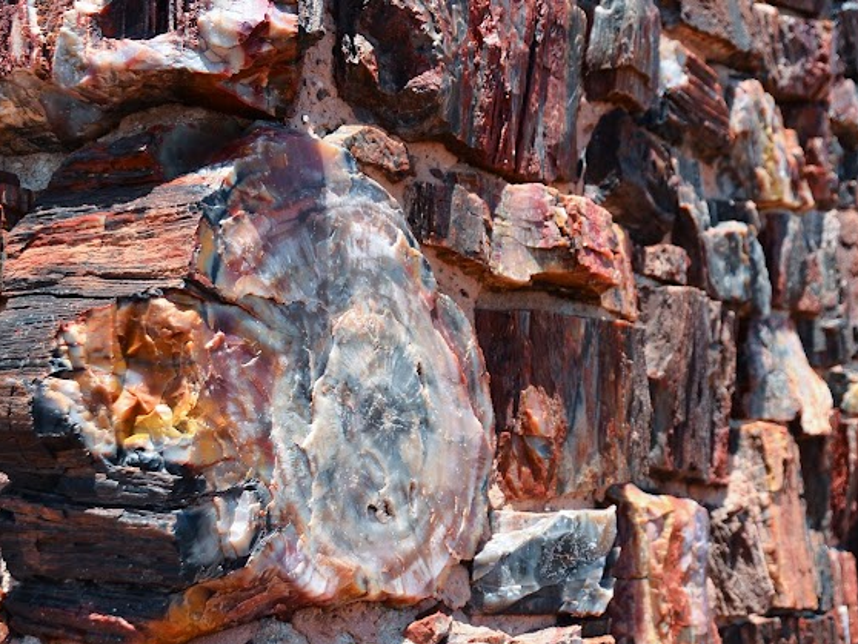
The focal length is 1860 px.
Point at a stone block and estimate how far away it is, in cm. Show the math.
Location: (217, 417)
Edge pixels: (0, 514), (452, 306)
Span in the image = √((452 - 0)² + (514 - 306)²) = 498 px
Real span ≈ 30.2 cm
Distance from the camera = focal length × real span / span in the image = 1860 × 30.2 / 498 = 112.8 cm
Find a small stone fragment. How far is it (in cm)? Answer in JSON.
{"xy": [665, 607], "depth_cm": 158.9}
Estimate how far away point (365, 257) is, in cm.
121.8
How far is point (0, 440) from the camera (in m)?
1.111
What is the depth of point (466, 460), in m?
1.314
